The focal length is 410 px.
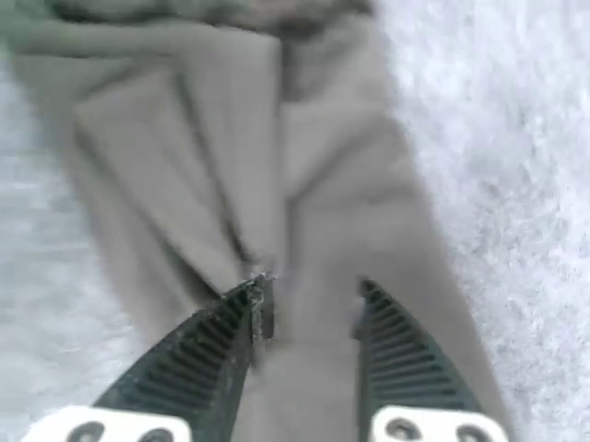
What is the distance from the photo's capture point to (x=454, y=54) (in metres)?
0.173

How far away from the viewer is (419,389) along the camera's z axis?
0.085 m

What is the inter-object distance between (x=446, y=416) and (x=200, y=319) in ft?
0.205

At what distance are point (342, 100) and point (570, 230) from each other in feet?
0.422

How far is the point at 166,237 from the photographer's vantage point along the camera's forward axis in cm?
16.5

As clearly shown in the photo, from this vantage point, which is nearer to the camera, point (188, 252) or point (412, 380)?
point (412, 380)

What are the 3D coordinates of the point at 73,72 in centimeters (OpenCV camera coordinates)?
(-8.2, -5.3, 14.8)

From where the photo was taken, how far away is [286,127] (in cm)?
16.3

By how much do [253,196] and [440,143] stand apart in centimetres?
8.5

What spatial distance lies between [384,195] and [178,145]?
8.6cm

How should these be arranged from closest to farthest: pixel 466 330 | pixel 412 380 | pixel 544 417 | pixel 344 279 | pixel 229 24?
pixel 412 380 → pixel 229 24 → pixel 344 279 → pixel 466 330 → pixel 544 417

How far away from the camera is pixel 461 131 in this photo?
0.596 ft

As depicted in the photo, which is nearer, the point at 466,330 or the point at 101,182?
the point at 101,182

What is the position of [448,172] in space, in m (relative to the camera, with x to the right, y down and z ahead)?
(0.064, -0.022, 0.186)

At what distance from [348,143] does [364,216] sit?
0.032 metres

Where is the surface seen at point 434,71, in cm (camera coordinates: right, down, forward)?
(5.4, -6.2, 17.3)

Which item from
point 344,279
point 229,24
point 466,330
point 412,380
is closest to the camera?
point 412,380

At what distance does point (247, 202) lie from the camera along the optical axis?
16.6 centimetres

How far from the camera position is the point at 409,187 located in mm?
182

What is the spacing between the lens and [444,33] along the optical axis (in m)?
0.170

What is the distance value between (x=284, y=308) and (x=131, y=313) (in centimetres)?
6.5

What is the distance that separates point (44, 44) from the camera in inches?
5.73
